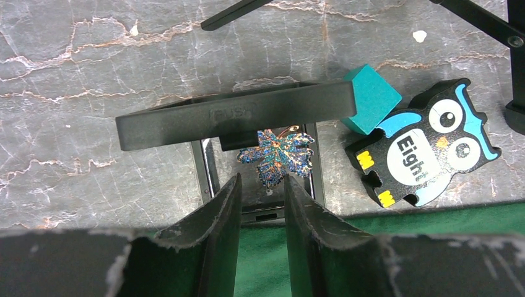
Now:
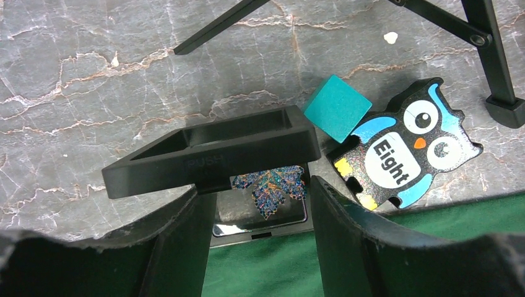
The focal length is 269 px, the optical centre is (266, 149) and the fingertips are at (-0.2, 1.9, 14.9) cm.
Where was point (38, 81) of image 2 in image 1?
[46, 42]
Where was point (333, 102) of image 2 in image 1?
[364, 92]
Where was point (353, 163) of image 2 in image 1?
[375, 157]
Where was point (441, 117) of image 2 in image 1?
[465, 118]
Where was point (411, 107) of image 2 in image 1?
[437, 106]
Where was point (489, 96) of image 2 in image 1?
[509, 103]
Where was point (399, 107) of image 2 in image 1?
[426, 104]
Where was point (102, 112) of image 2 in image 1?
[114, 83]
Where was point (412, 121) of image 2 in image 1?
[436, 119]
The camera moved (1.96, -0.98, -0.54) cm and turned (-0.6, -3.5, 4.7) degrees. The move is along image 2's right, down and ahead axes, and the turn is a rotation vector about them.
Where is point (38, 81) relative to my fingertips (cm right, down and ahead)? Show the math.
In image 1: (46, 42)
Lens distortion: small
With the camera's turn undone = (46, 42) rotated by (0.6, 3.5, -4.7) degrees = (64, 61)
Parallax in x = 64 - 38 = 26 px
Pixels from centre = 64 - 266 = -202 px
Depth = (focal length · move right - pixels from centre · move ahead) / parallax = (269 · 1.96 - (-202) · (-0.54)) / 26 = (527.24 - 109.08) / 26 = 418.16 / 26 = 16.1 cm
Right of the camera ≈ -13.9 cm
Down from the camera ≈ -4.1 cm
Offset = (right, down, depth) - fingertips = (-13.9, -4.1, 16.1) - (-0.2, 1.9, 14.9) = (-13.7, -6.0, 1.2) cm
Would the fingertips close on that exact spot? no
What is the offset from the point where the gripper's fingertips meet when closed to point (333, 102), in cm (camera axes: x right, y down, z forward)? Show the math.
In image 1: (364, 92)
Lens distortion: small
With the camera's turn undone = (364, 92) rotated by (0.6, 3.5, -4.7) degrees = (378, 79)
Parallax in x = 378 - 333 = 45 px
Pixels from centre = 378 - 266 = 112 px
Depth = (focal length · move right - pixels from centre · move ahead) / parallax = (269 · 1.96 - 112 · (-0.54)) / 45 = (527.24 - (-60.48)) / 45 = 587.72 / 45 = 13.1 cm
Right of the camera = (x - centre x) · depth / focal length = (333 - 266) · 13.1 / 269 = 3.3 cm
Down from the camera = (y - centre y) · depth / focal length = (102 - 149) · 13.1 / 269 = -2.3 cm
Offset = (right, down, depth) - fingertips = (3.3, -2.3, 13.1) - (-0.2, 1.9, 14.9) = (3.5, -4.2, -1.8) cm
Would the fingertips close on that exact spot? no
